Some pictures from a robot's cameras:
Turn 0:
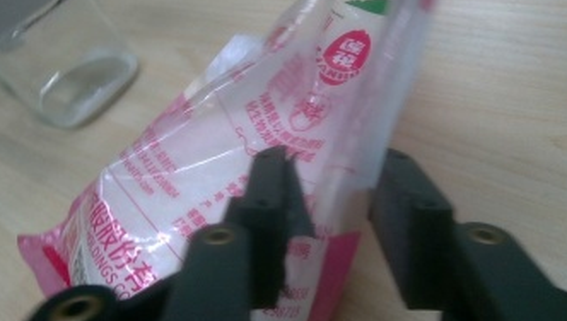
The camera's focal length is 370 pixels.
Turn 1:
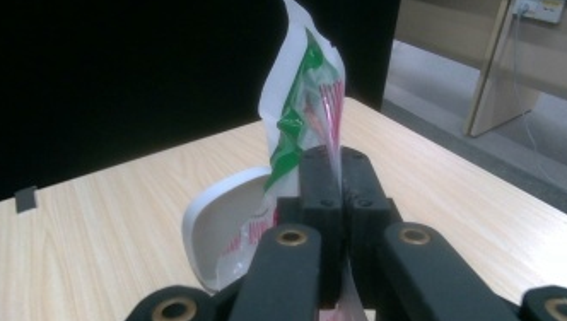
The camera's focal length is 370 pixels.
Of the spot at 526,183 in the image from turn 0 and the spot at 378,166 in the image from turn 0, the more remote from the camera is the spot at 526,183 in the image from turn 0.
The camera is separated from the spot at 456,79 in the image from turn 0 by 19.2 centimeters.
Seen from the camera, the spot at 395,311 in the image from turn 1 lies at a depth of 6.7 centimeters.
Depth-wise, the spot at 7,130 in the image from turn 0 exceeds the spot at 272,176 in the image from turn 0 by 17.4 centimeters.
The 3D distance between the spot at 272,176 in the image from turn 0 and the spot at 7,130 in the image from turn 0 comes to 25.8 centimeters.
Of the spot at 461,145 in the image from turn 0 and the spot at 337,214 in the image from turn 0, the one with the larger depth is the spot at 461,145 in the image from turn 0.
